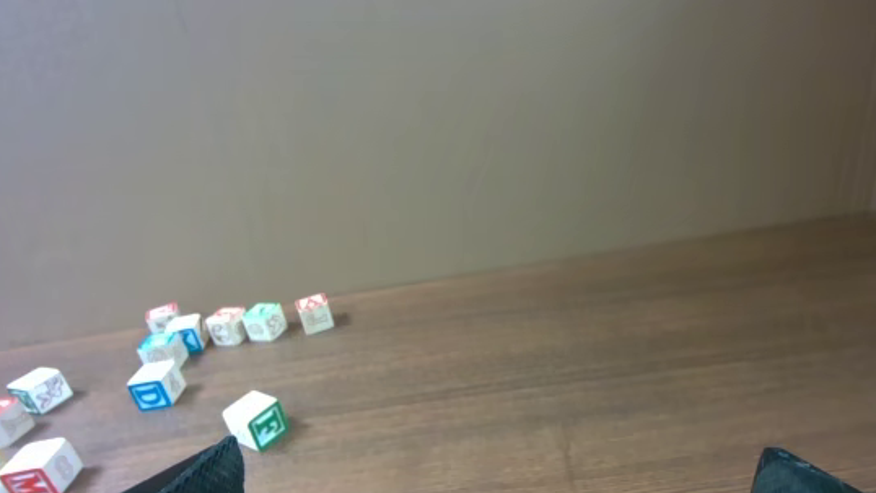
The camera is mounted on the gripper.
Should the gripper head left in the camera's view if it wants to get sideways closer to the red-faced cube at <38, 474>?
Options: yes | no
yes
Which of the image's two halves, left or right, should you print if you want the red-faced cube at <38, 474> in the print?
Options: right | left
left
